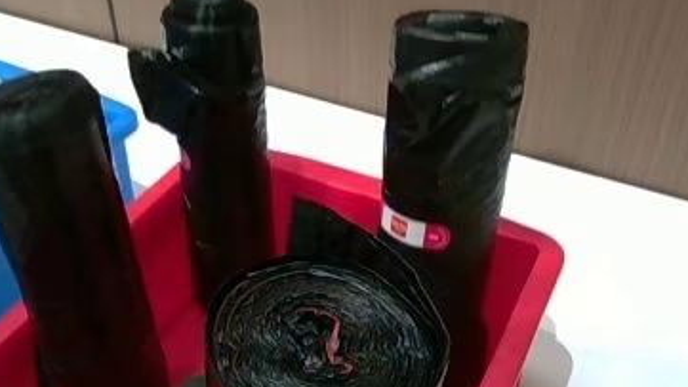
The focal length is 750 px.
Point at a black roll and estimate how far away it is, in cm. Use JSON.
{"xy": [458, 61], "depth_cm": 24.2}
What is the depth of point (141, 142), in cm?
51.3
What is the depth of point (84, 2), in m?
0.62
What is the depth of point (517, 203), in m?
0.44
